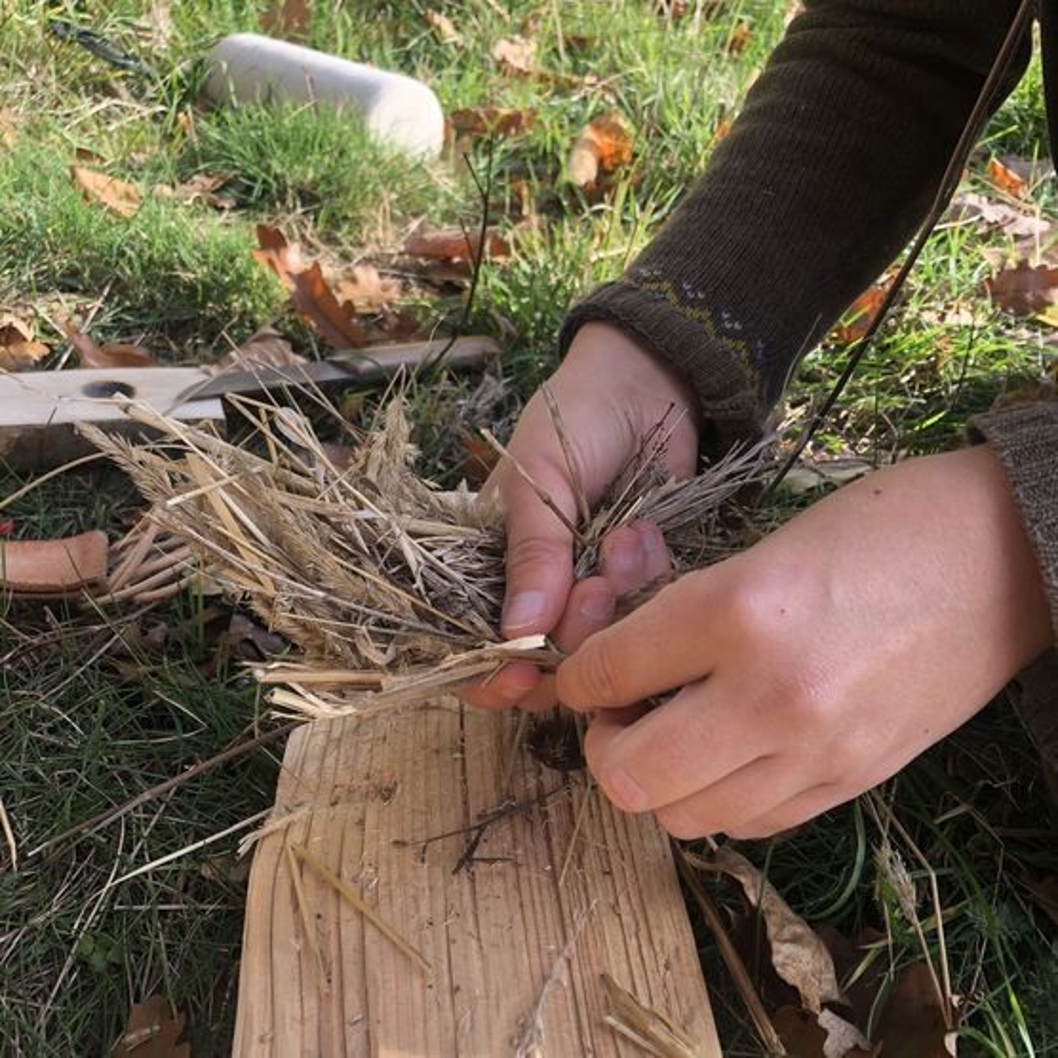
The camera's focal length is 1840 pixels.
Input: which one closer to camera, the spot at 914,626 or the knitted cuff at 682,354?
Output: That would be the spot at 914,626.
Input: In terms of distance to the camera, which is greater: the spot at 94,280 or the spot at 832,744?
Output: The spot at 94,280, by depth.
Input: How far away from the viewer does the dry grass bundle at 383,547 sit?
Output: Around 62 centimetres.
Input: How far back from the lens is the wooden plank at 459,910?
Output: The wooden plank at 459,910 sits about 59 centimetres away.
Input: Estimate, in the real 3D scene, the distance from the dry grass bundle at 383,547 to the knitted cuff at 682,354.
Output: Best guess: 16 centimetres.
